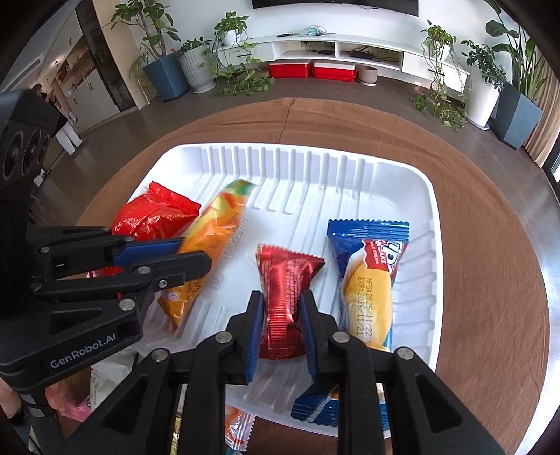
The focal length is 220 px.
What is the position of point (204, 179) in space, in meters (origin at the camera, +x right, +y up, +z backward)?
(-0.084, 0.070, -0.220)

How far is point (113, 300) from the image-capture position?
0.06 m

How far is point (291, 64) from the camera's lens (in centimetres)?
140.5

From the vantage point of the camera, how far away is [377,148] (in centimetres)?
21.0

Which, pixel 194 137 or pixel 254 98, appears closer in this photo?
pixel 194 137

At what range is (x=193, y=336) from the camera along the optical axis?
5.44 inches

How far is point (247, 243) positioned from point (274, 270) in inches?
2.41

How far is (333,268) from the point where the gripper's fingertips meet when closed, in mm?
47

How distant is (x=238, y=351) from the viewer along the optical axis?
2.78 inches

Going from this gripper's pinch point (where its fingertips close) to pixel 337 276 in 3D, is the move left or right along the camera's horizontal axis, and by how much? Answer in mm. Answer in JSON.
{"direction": "right", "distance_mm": 40}

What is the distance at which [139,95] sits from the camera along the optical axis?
185.9cm

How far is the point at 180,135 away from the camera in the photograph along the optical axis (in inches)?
11.22

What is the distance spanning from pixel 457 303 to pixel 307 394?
131 millimetres

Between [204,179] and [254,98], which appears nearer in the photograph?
[204,179]

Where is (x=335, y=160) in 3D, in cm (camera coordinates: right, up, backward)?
(4.8, 7.2, -17.3)

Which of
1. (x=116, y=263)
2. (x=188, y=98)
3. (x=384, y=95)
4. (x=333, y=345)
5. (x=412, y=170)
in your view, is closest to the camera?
(x=333, y=345)

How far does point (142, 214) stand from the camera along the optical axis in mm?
145

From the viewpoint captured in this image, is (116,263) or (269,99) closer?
(116,263)

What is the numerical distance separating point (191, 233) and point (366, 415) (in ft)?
0.45

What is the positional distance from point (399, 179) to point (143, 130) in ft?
7.57

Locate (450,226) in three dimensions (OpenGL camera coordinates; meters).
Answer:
(0.157, 0.015, -0.151)

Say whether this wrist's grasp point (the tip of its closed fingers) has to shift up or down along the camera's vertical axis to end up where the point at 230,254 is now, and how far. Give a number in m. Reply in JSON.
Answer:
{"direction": "up", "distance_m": 0.027}

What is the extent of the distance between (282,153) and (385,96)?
1686 millimetres

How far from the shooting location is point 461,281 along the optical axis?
12.5 cm

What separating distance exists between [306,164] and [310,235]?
6.8cm

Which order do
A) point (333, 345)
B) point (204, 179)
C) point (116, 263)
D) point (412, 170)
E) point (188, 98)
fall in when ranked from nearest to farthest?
point (333, 345)
point (116, 263)
point (412, 170)
point (204, 179)
point (188, 98)

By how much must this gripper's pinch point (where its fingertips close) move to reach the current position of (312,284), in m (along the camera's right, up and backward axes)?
(0.021, 0.007, -0.019)
